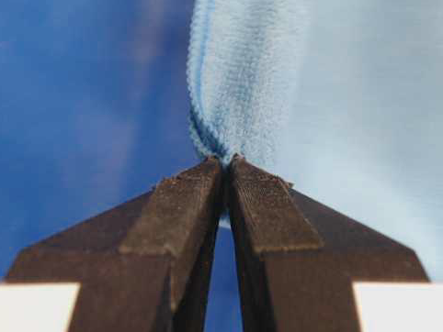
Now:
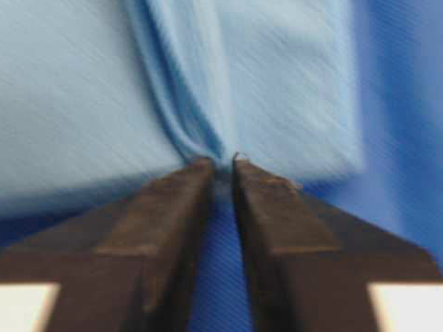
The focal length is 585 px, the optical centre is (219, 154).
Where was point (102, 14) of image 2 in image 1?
out of view
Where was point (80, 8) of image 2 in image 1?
out of view
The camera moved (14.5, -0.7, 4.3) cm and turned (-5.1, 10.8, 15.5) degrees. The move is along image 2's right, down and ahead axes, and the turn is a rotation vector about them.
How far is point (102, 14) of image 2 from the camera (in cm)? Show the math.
Match in image 1: out of view, so can't triangulate
Depth ~ 17.1 cm
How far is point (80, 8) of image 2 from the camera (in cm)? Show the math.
Match in image 1: out of view, so can't triangulate
Depth ~ 17.1 cm
